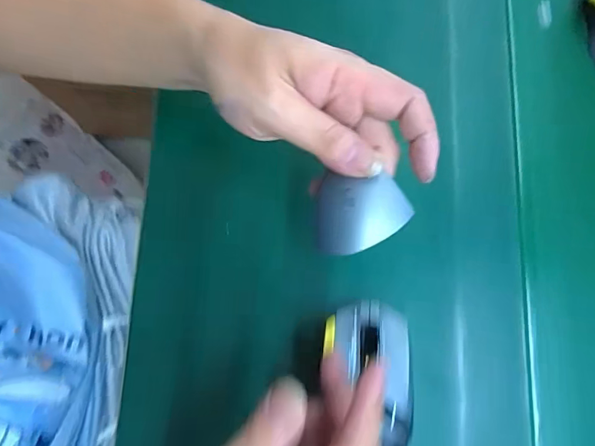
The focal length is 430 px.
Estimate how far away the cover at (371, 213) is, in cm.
23.8
